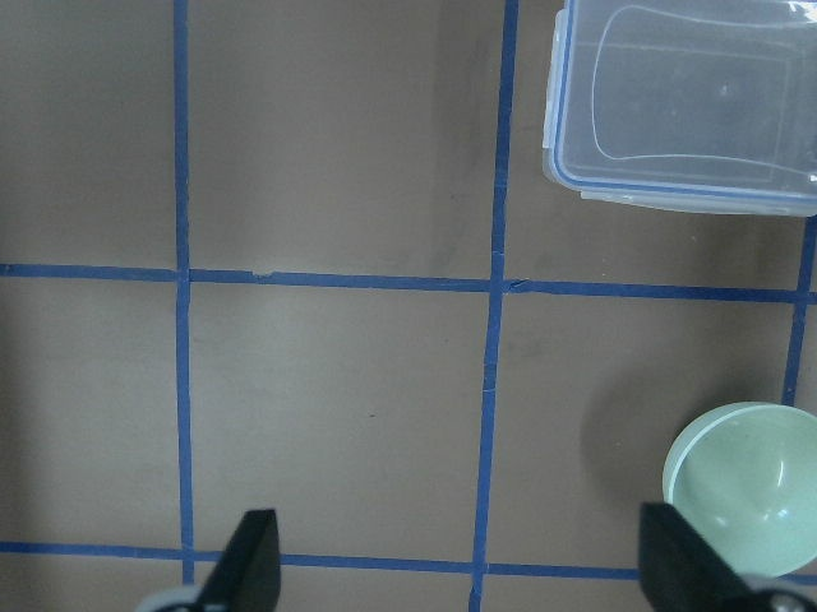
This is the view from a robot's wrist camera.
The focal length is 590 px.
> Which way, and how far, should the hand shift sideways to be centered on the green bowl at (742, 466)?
Best guess: 25.5 centimetres to the right.
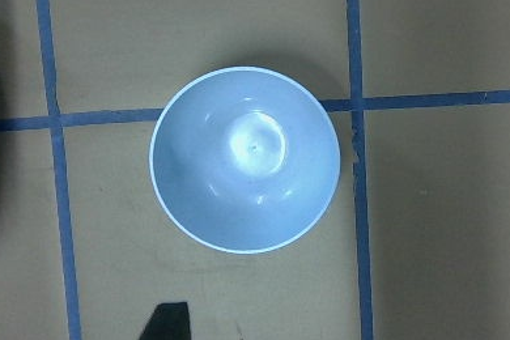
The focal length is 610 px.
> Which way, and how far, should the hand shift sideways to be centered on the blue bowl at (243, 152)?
Best guess: 7.9 centimetres to the left.
